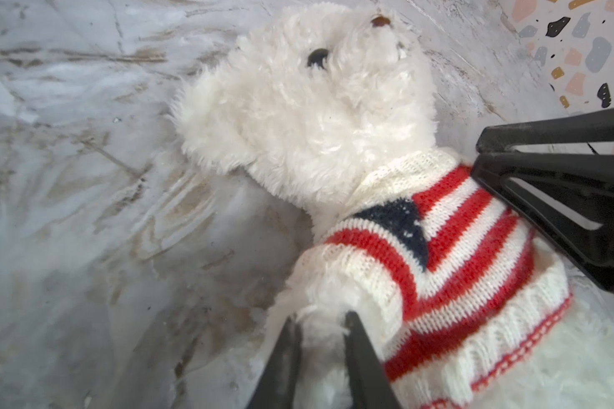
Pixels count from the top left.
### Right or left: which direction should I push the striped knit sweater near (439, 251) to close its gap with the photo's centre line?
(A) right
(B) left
(B) left

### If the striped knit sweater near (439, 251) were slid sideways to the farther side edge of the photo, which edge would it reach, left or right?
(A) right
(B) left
(B) left

